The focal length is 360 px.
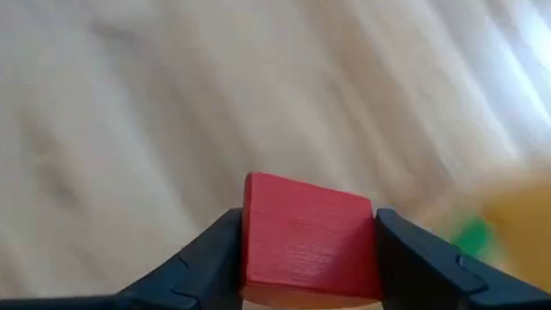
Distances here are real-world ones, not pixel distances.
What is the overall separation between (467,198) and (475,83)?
86mm

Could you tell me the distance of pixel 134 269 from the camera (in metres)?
0.204

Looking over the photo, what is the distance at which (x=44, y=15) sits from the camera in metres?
0.215

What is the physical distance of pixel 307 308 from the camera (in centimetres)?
10.7

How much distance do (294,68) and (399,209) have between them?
0.380ft

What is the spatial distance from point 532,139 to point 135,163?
279 millimetres

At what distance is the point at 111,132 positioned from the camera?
21.3 cm

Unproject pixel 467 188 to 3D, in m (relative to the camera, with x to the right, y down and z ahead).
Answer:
(0.134, 0.023, 0.251)

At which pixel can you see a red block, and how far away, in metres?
(311, 252), 0.088 metres

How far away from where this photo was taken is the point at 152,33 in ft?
0.743

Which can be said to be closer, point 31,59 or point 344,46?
point 31,59

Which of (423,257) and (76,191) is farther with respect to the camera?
(76,191)

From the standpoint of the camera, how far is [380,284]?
9.2cm

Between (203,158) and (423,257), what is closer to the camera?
(423,257)

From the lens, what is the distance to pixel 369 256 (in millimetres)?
93

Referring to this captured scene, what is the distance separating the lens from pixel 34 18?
214 millimetres

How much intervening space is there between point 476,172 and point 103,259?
248 millimetres

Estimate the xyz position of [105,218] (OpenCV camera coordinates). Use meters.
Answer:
(-0.096, 0.036, 0.205)
